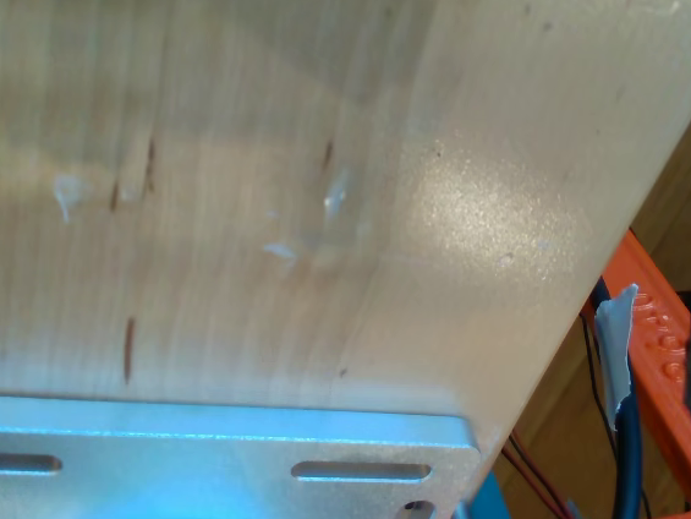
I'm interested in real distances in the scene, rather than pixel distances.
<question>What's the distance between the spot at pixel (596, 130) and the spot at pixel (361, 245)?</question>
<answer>4 cm.</answer>
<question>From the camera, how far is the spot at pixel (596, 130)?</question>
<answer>13 cm.</answer>
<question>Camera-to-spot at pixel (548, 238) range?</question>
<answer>14 cm.</answer>
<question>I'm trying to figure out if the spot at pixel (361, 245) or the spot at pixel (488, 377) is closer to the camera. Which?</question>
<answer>The spot at pixel (361, 245).</answer>
